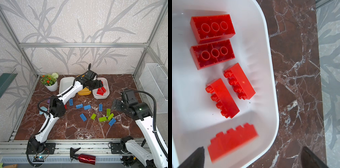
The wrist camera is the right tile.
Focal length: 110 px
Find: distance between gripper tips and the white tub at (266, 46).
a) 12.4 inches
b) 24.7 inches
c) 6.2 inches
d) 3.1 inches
c)

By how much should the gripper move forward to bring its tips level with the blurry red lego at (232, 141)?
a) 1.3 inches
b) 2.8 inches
b)

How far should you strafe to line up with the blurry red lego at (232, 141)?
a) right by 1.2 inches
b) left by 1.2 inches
b)

